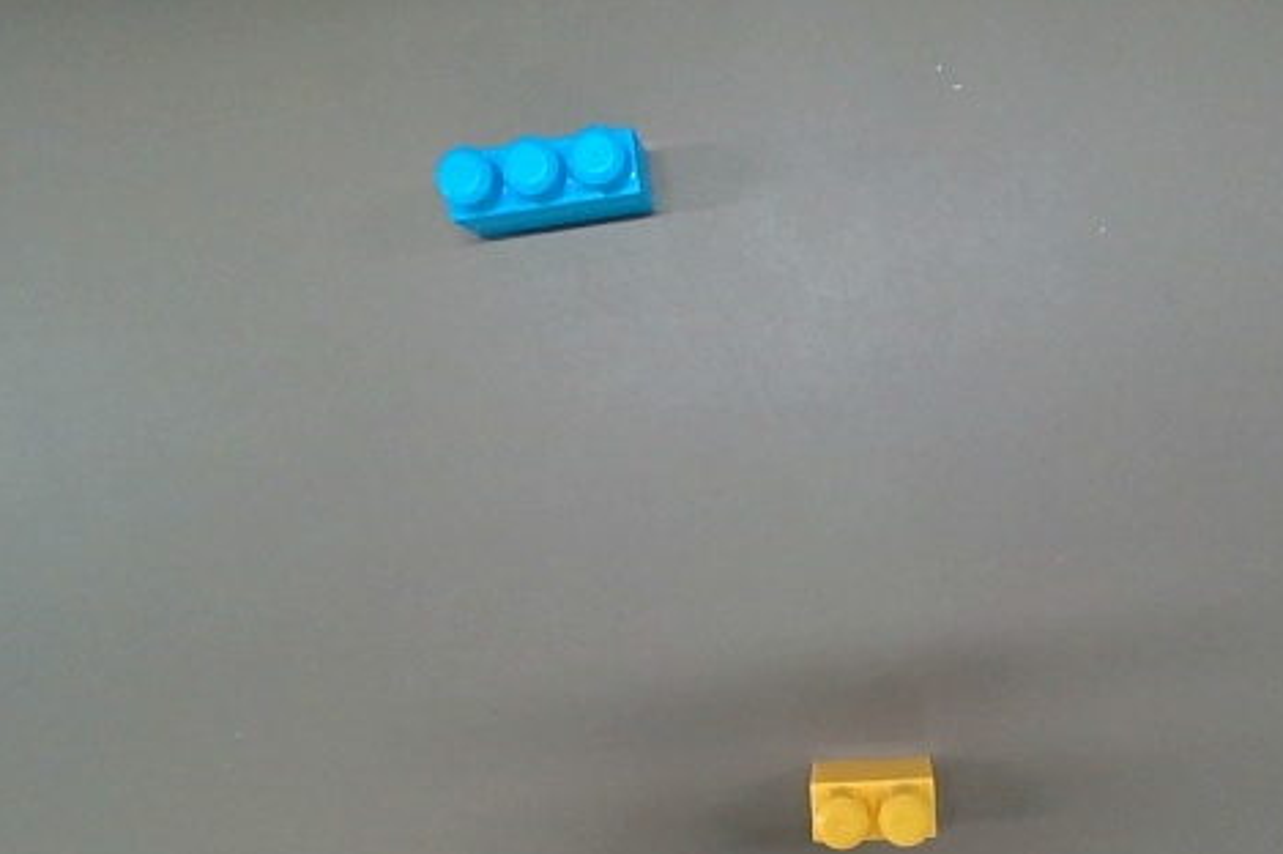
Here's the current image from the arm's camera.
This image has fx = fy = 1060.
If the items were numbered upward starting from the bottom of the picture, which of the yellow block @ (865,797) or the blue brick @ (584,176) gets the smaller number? the yellow block
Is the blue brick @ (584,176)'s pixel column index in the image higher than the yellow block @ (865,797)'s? no
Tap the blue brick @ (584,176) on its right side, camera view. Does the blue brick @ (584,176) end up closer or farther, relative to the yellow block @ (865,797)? farther
